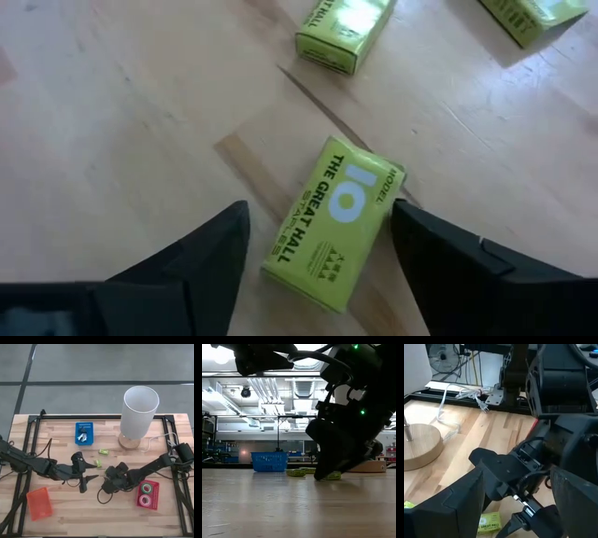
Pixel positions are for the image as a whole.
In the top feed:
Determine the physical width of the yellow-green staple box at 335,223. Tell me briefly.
About 1.0 in.

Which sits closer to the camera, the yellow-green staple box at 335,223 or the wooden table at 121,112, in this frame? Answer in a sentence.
Pretty sure it's the yellow-green staple box.

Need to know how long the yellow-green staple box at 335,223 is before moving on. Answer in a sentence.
I make the yellow-green staple box at 335,223 about 1.8 in.

